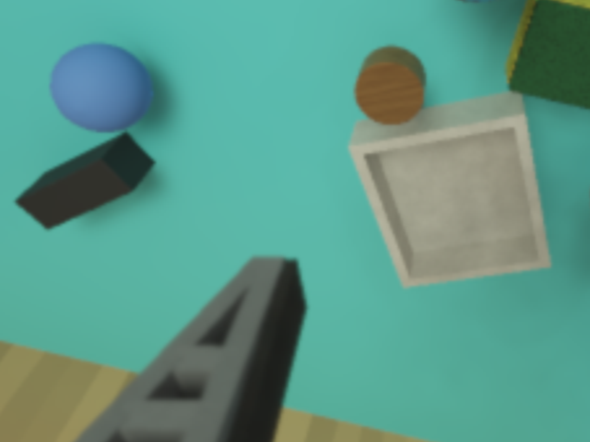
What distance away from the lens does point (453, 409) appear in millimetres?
603

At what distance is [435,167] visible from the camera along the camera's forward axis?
405mm

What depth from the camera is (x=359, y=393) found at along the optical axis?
2.023ft

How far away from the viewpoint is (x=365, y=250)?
1.574 ft

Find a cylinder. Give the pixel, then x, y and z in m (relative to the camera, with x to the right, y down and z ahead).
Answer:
(391,87), at (0.061, -0.084, 0.346)

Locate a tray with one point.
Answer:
(456, 191)

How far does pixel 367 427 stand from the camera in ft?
2.15
